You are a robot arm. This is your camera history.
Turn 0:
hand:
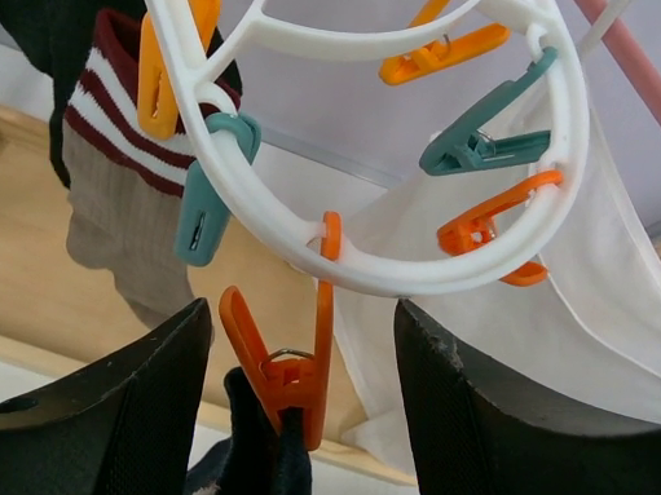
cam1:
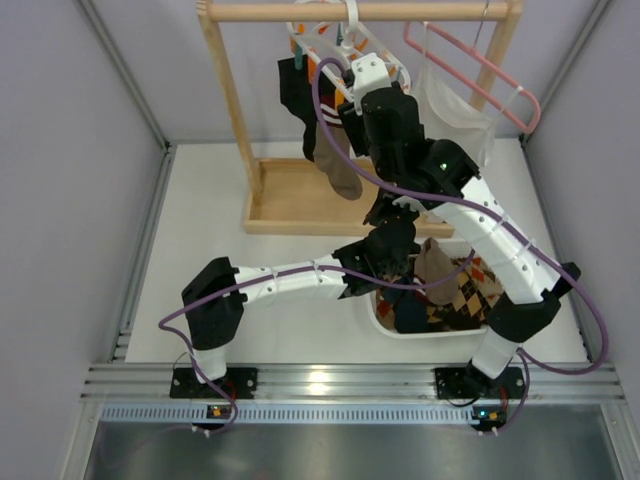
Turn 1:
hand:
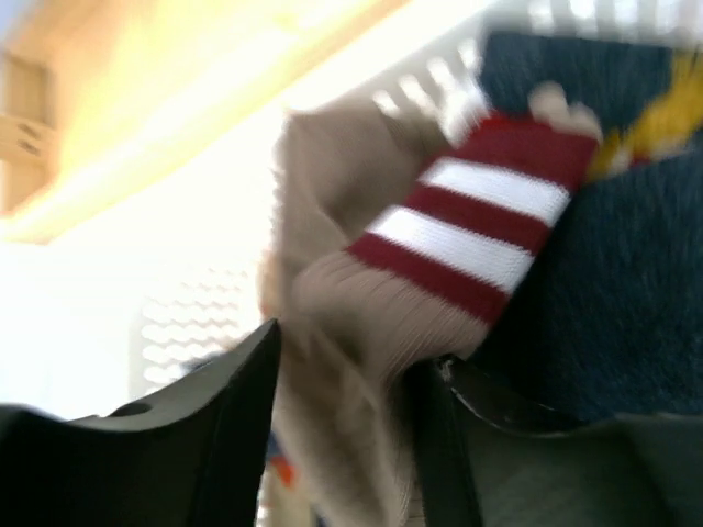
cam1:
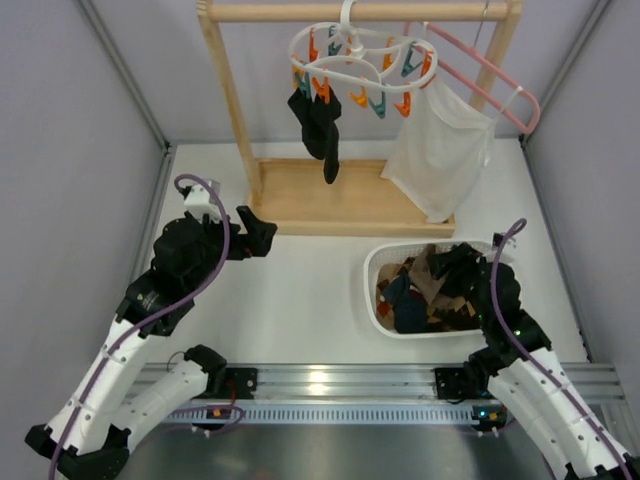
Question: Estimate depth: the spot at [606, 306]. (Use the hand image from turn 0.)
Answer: 11.6 inches

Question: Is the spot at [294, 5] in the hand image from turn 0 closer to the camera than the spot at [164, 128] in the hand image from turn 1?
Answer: nope

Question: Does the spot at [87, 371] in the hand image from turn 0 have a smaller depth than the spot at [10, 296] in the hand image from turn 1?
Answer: yep

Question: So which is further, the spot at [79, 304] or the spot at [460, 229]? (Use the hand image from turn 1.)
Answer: the spot at [79, 304]

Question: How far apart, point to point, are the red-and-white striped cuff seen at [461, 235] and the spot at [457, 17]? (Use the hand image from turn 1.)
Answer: 2.8 inches

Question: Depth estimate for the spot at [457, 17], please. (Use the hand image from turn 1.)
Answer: 5.2 inches

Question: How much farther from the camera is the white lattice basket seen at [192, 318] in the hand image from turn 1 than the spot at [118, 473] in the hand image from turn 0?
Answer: 7.4 inches

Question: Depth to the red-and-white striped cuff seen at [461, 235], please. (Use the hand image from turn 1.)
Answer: 4.5 inches

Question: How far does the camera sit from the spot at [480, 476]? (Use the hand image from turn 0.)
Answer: 3.0 inches

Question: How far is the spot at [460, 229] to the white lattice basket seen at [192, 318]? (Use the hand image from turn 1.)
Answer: 7.8 inches

